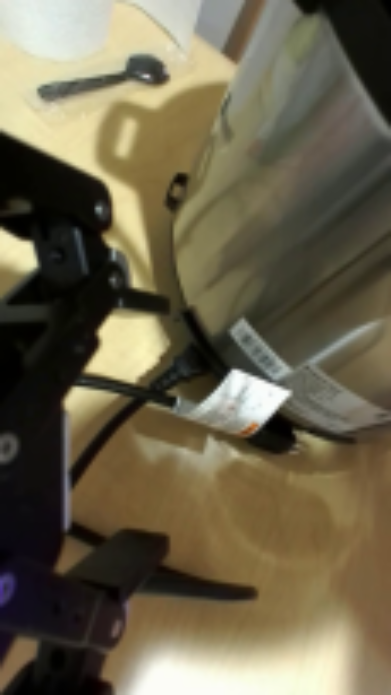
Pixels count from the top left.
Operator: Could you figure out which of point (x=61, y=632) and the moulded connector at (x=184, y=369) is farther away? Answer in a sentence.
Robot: Between the moulded connector at (x=184, y=369) and point (x=61, y=632), the one that lies farther from the camera is the moulded connector at (x=184, y=369).
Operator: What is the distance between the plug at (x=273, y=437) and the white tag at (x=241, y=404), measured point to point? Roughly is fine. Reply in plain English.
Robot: Straight-line distance, the plug at (x=273, y=437) to the white tag at (x=241, y=404): 6 centimetres.
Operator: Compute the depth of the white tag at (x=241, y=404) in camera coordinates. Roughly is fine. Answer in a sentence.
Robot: Measured from the camera, the white tag at (x=241, y=404) is 24 centimetres away.
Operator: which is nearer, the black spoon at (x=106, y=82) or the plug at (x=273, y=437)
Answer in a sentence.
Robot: Looking at the black spoon at (x=106, y=82) and the plug at (x=273, y=437), what sits nearer the lens is the plug.
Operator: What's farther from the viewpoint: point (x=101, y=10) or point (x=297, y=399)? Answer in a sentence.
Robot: As for point (x=101, y=10) and point (x=297, y=399), the farther away is point (x=101, y=10).
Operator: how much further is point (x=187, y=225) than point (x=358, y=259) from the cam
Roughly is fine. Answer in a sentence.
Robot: Along the optical axis, point (x=187, y=225) lies beyond point (x=358, y=259) by 10 centimetres.
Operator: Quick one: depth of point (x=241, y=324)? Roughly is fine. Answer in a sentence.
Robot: In camera coordinates, point (x=241, y=324) has a depth of 22 centimetres.
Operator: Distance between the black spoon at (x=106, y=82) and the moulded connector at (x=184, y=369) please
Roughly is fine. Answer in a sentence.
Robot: The real-world distance between the black spoon at (x=106, y=82) and the moulded connector at (x=184, y=369) is approximately 29 centimetres.
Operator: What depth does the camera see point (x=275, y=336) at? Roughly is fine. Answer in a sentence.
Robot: In camera coordinates, point (x=275, y=336) has a depth of 21 centimetres.
